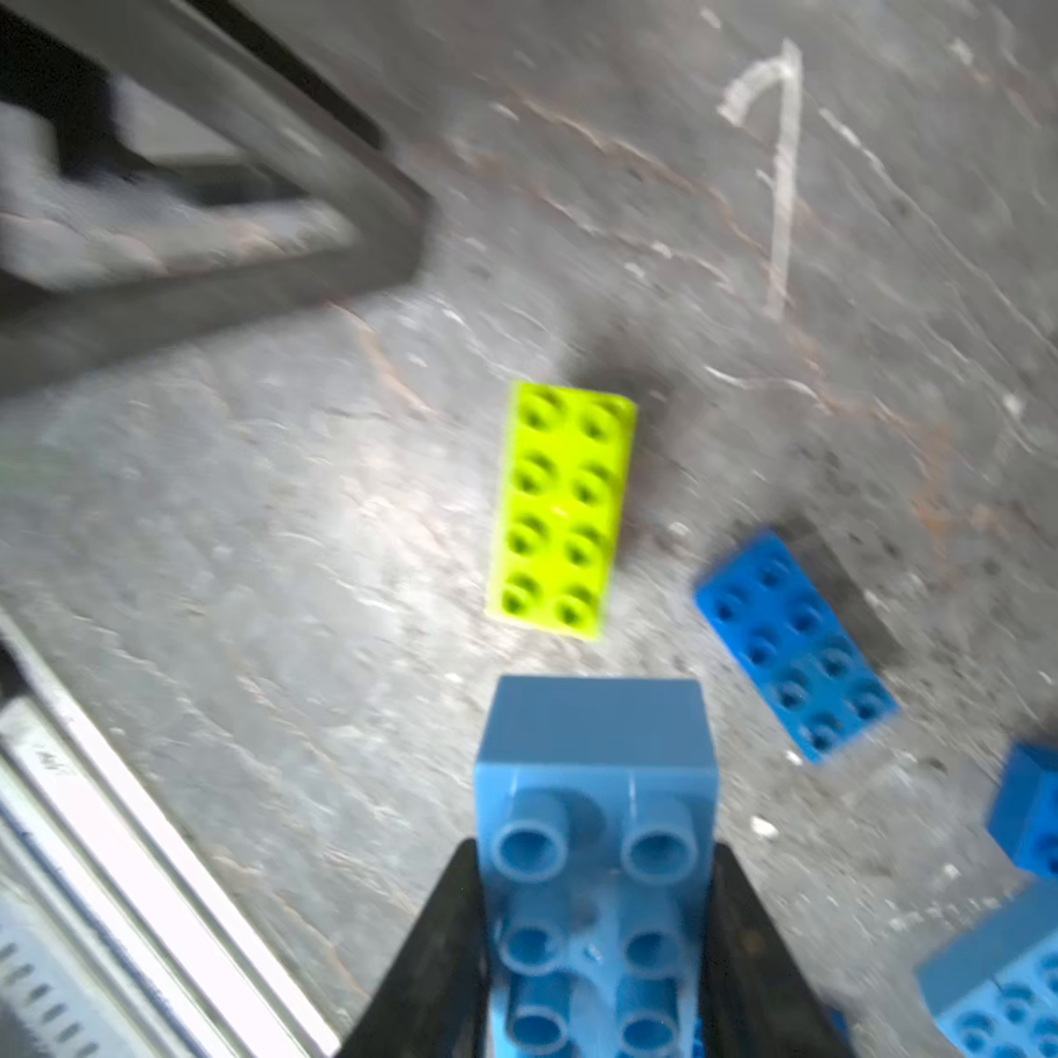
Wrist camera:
Question: How wide is the lime-green oblong plastic brick at (562, 509) where the fingers would close on it?
Answer: about 34mm

Question: how far away is the light-blue oblong plastic brick at (592, 733) from the lime-green oblong plastic brick at (562, 509)
Answer: about 88mm

Question: For this image, determine the depth of the lime-green oblong plastic brick at (562, 509).
Answer: about 165mm

Question: Before I go further, how long is the lime-green oblong plastic brick at (562, 509)?
Answer: about 64mm

